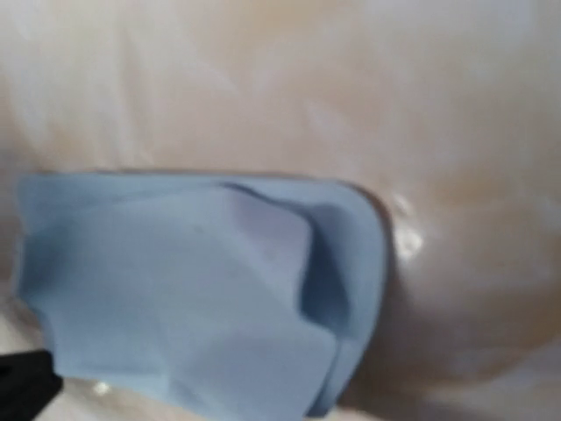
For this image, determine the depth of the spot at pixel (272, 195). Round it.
9 centimeters
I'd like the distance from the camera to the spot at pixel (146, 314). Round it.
13 centimeters
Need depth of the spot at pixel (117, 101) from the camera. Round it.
11 centimeters
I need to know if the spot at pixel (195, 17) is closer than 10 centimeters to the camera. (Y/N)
Y
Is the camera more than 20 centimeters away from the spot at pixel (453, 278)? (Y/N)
N
